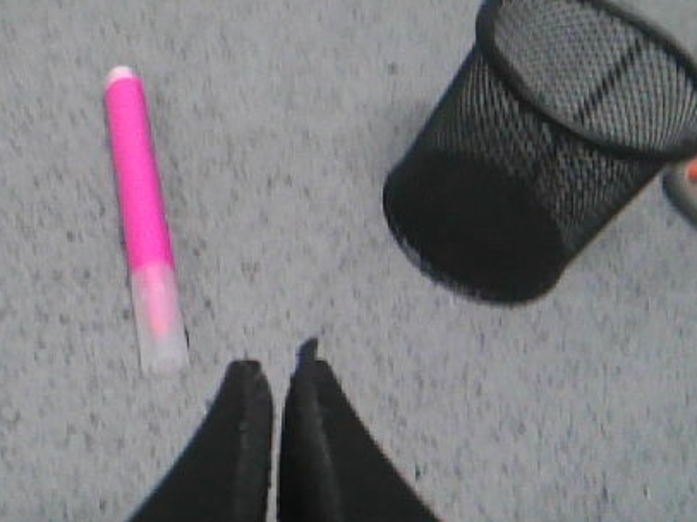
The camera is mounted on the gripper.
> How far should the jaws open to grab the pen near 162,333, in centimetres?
1.5 centimetres
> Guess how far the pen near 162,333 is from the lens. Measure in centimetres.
26.8 centimetres
